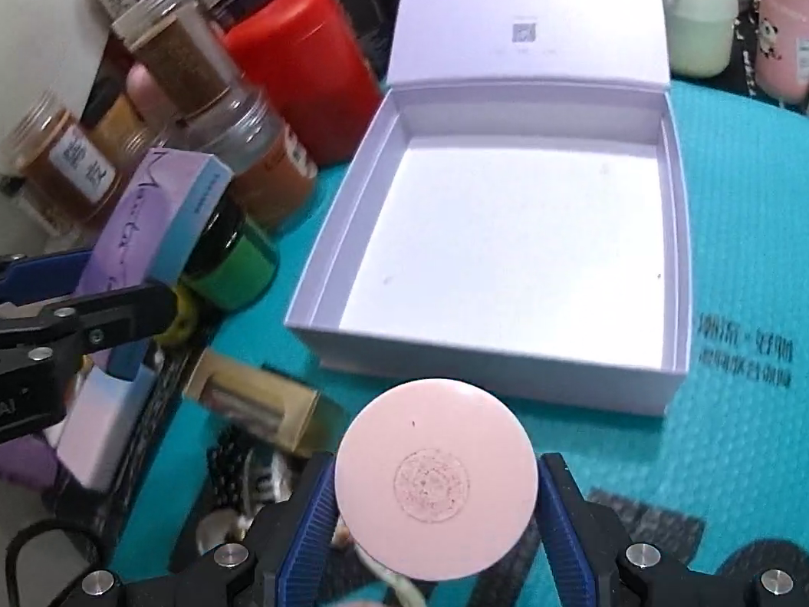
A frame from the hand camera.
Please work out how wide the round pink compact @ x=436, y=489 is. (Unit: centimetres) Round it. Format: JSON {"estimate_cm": 5}
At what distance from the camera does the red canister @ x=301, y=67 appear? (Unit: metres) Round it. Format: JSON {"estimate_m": 0.32}
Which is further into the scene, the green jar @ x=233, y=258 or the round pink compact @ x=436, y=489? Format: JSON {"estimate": "green jar"}
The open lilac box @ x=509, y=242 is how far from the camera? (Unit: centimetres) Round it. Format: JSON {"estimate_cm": 32}
